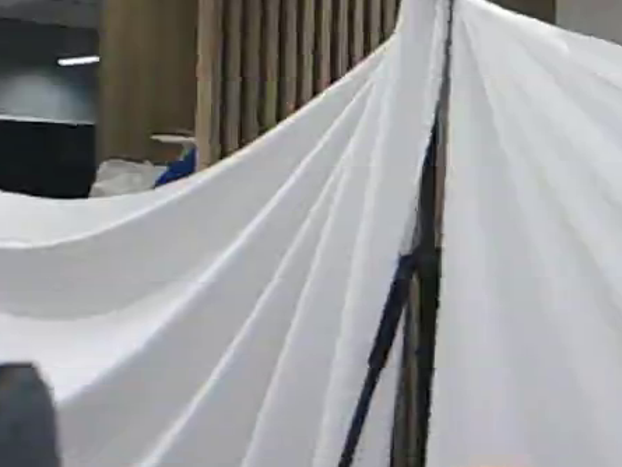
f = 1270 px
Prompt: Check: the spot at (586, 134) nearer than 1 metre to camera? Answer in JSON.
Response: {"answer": false}

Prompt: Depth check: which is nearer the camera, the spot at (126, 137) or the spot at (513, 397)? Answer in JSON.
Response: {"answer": "spot at (513, 397)"}

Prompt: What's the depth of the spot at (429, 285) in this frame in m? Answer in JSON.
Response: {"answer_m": 2.0}

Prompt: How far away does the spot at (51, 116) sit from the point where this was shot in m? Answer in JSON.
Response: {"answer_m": 5.3}

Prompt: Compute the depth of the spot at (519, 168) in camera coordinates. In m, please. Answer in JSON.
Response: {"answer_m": 1.8}

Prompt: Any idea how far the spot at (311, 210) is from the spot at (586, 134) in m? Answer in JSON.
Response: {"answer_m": 0.6}

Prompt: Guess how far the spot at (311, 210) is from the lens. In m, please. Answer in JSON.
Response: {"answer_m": 2.1}

